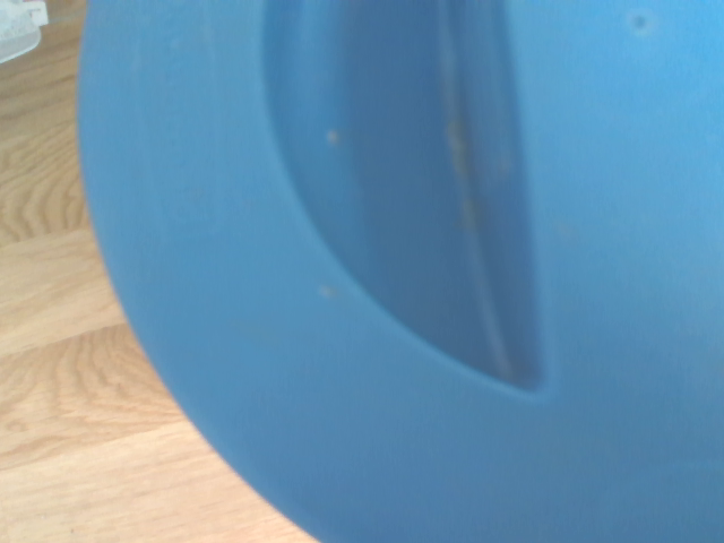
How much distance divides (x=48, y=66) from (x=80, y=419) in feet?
0.565

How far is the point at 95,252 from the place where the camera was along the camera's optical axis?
0.328 metres

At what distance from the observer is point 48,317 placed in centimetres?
32.3

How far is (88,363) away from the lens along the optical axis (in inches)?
12.60

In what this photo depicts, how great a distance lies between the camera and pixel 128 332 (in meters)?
0.322

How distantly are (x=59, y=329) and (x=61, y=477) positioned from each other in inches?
2.64

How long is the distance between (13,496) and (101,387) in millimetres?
61

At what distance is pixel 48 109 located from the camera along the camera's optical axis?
1.108 ft

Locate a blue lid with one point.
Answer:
(397,226)

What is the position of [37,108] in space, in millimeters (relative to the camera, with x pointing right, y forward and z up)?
(-159, 338, 77)

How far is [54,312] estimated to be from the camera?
1.062 feet

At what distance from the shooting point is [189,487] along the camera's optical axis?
313 millimetres

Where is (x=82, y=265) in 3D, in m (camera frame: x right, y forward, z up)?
(-0.133, 0.327, 0.000)

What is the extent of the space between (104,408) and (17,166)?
0.124 m

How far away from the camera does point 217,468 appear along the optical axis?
1.031 feet
